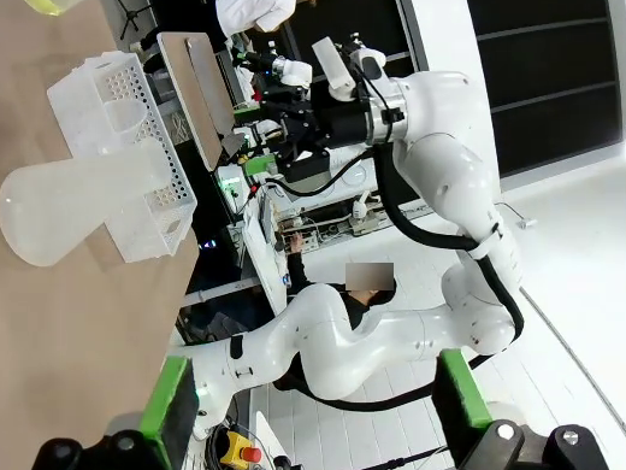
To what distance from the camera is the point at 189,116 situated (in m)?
1.604

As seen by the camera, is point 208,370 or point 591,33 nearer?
point 208,370

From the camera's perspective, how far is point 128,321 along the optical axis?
52.7cm

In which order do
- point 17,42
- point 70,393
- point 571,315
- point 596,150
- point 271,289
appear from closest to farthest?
point 70,393 → point 17,42 → point 271,289 → point 571,315 → point 596,150

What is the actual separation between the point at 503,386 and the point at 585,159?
3.389 meters

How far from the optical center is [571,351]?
2.332 metres

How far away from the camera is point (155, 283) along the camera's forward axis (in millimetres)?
646

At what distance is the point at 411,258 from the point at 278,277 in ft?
7.079

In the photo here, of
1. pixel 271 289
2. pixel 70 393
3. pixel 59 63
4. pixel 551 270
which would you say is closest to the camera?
pixel 70 393

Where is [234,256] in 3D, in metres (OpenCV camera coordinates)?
(-0.506, 0.134, 2.762)

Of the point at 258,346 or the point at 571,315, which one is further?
the point at 571,315

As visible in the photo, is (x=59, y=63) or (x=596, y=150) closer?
(x=59, y=63)

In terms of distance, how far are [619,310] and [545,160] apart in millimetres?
2598

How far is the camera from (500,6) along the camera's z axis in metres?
3.711

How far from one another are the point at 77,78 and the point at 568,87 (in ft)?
16.511

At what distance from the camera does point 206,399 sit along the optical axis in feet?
2.651

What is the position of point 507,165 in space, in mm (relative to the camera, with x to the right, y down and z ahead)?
(2188, -787, 4537)

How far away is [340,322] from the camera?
0.793 m

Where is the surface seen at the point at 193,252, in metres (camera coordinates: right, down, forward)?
(-0.244, 0.035, 0.863)

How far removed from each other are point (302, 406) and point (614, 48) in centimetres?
500.0

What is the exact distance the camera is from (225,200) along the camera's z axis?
180.6cm

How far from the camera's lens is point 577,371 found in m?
2.199

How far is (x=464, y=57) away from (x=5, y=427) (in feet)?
14.837
